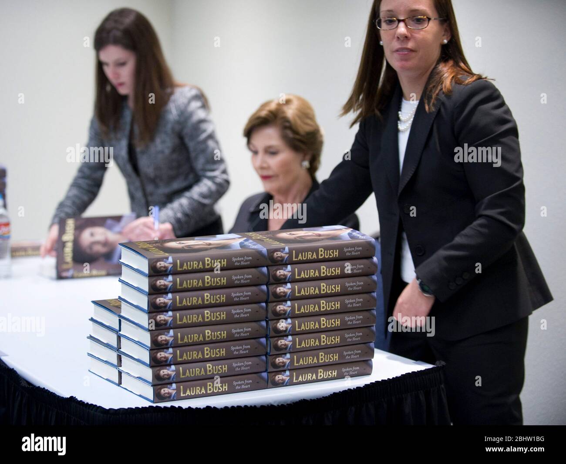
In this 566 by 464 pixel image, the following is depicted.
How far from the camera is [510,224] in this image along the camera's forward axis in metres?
1.67

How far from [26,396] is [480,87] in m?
1.32

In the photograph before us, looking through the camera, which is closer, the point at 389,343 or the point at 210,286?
the point at 210,286

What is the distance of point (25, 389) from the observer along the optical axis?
1.64 metres

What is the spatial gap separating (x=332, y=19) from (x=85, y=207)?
1.71 m

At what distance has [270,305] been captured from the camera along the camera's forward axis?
58.5 inches

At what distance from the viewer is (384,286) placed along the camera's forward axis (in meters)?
1.95

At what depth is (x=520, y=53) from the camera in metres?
2.76

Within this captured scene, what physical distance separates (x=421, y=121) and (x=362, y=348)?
62 cm

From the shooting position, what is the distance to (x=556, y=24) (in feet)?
8.71

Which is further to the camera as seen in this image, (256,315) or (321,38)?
(321,38)

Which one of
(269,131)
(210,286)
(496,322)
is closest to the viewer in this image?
(210,286)

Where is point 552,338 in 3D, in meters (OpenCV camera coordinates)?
(1.08, 0.43, 2.81)

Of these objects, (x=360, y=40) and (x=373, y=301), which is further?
(x=360, y=40)

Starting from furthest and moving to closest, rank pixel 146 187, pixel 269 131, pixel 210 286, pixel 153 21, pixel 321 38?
pixel 153 21 > pixel 321 38 > pixel 146 187 > pixel 269 131 > pixel 210 286

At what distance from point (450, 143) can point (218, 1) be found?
3.75 metres

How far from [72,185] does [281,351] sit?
217 centimetres

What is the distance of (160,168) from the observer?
328 cm

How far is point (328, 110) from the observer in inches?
160

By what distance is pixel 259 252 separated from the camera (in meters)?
1.45

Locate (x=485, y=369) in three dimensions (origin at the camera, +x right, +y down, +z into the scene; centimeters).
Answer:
(51, 35, 177)

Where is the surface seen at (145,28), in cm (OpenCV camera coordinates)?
(-61, -91, 315)

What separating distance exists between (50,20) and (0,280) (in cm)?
315
